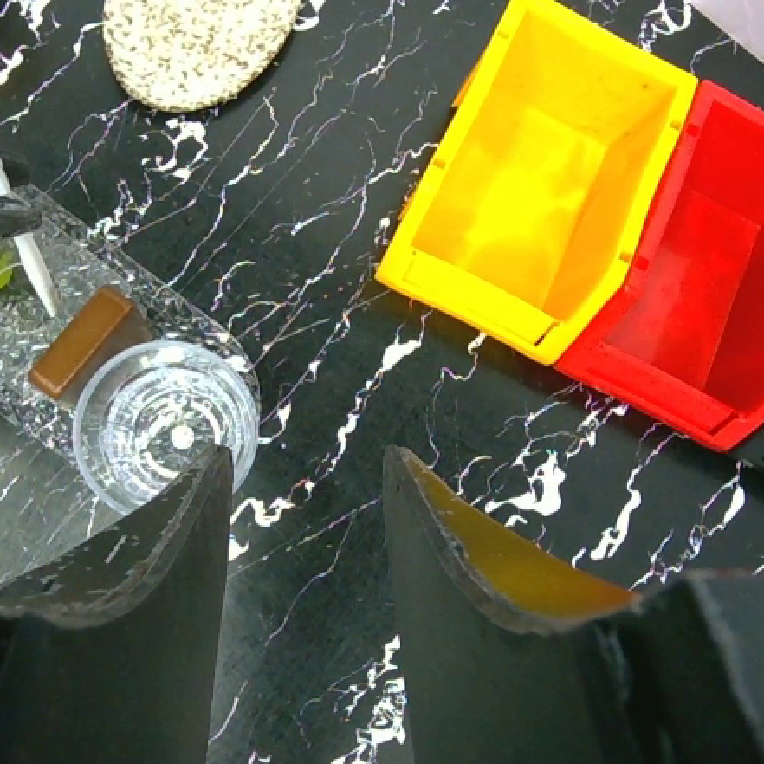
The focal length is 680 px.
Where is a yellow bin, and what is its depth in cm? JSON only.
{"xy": [525, 213], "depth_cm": 44.8}
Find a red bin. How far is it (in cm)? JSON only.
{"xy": [711, 340], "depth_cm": 45.0}
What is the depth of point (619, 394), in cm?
40.5
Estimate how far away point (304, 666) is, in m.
0.392
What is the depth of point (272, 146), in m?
0.434
